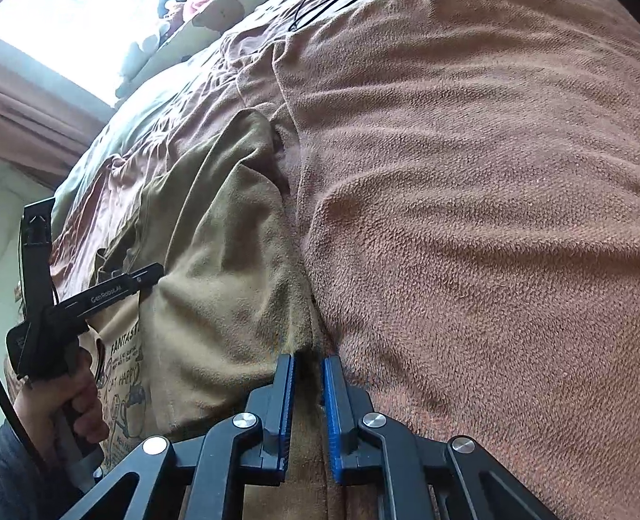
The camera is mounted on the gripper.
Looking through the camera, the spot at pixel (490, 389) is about 89 mm away.
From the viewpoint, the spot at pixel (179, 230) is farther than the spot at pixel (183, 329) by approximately 56 mm.
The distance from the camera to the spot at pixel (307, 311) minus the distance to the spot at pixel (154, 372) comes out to -40 mm.
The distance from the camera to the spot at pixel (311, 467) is 106 mm.
